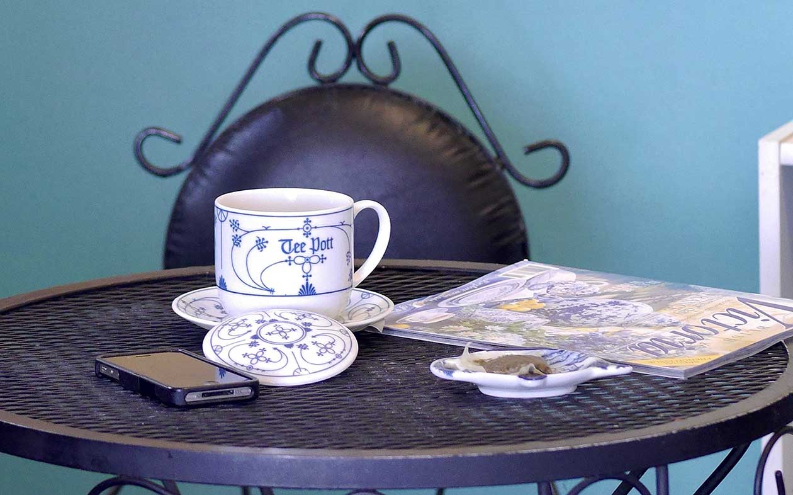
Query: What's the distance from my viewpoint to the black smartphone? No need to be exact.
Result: 0.98 m
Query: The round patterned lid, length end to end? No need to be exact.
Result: 0.10 m
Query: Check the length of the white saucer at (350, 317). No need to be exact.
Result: 0.16 m
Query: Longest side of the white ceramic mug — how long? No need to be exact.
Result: 0.12 m
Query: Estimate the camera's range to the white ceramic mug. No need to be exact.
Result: 1.06 m
